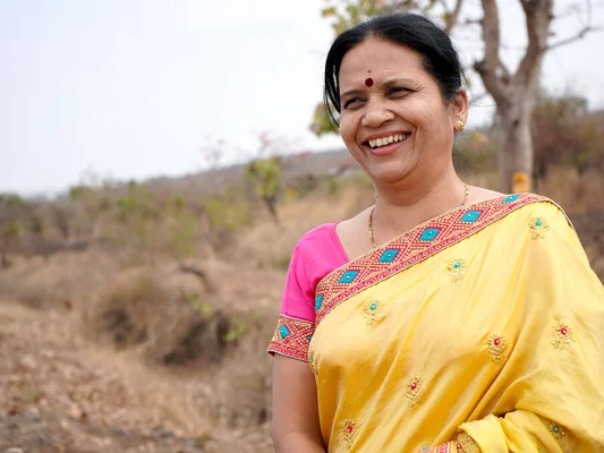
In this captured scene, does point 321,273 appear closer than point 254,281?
Yes

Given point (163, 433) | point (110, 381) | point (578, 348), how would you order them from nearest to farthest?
point (578, 348)
point (163, 433)
point (110, 381)

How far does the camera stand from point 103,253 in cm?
1263

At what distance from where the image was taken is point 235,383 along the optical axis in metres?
6.04

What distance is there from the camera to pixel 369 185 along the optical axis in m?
16.3

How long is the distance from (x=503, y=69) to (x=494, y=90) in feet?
1.63

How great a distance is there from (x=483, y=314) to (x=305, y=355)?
0.48 m

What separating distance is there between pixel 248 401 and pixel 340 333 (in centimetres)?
437

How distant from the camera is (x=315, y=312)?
1.75m

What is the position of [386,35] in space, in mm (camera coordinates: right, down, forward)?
(212, -476, 1622)

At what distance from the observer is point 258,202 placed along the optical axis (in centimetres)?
1834

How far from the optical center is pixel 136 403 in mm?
5670

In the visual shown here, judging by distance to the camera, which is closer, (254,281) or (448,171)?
(448,171)

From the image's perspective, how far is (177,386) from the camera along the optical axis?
6828 mm

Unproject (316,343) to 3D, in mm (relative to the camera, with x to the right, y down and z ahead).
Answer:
(37, 294, 1636)

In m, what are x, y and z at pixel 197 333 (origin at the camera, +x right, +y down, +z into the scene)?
(-1.31, 1.35, 8.25)

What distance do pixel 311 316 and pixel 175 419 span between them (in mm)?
4068

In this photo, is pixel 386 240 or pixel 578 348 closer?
pixel 578 348

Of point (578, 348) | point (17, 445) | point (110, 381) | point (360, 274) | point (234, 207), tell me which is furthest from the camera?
point (234, 207)

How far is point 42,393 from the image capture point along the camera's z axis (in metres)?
5.25

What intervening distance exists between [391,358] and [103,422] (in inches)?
154

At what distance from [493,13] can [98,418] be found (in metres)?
4.35

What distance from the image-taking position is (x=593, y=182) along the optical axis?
9672mm
